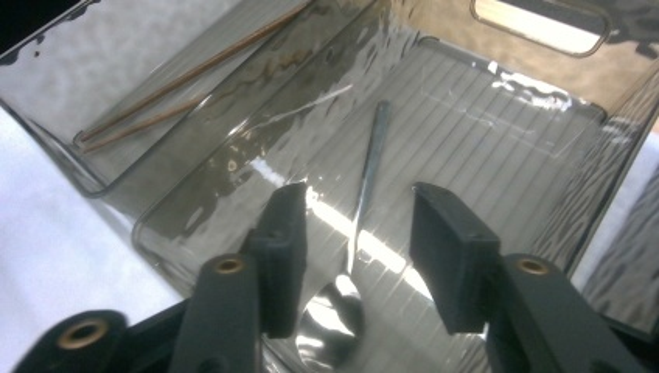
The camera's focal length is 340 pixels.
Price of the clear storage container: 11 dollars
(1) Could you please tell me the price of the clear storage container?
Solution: The clear storage container is priced at 11 dollars.
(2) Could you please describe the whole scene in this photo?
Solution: A two-fingered black gripper is held over a see-through container with a ridged base. A shiny metal spoon lies inside it, and two thin brown sticks rest in a narrower section to the left. The container sits on a white surface.
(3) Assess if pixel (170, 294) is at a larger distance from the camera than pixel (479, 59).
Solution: no
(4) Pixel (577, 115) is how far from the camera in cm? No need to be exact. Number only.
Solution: 24
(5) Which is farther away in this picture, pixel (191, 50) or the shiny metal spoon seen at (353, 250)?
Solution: pixel (191, 50)
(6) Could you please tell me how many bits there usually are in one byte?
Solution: Eight bits.
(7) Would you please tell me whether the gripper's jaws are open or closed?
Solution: They are open.
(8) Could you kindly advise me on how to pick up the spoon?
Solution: Please grip it gently across the narrow handle, as the smooth metal may slip.
